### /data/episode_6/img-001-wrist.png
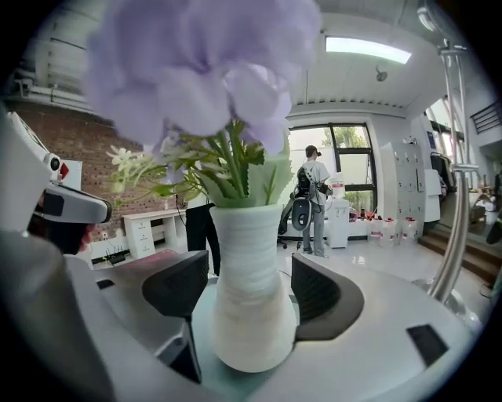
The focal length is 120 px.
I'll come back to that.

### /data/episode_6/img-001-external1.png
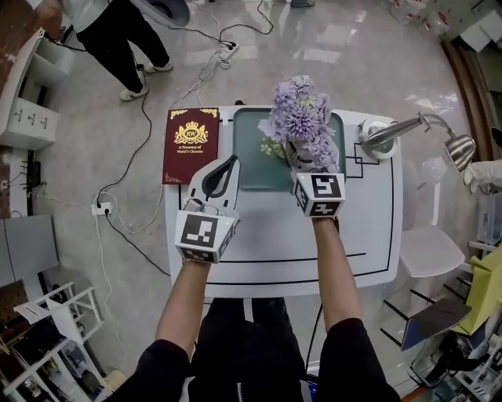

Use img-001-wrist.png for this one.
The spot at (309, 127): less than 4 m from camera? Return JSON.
{"answer": true}
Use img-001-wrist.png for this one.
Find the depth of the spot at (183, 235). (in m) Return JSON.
{"answer_m": 2.43}
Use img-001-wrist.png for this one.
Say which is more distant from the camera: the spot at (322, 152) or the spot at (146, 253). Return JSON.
{"answer": "spot at (322, 152)"}
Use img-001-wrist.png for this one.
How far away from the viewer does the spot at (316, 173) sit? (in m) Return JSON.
{"answer_m": 1.43}
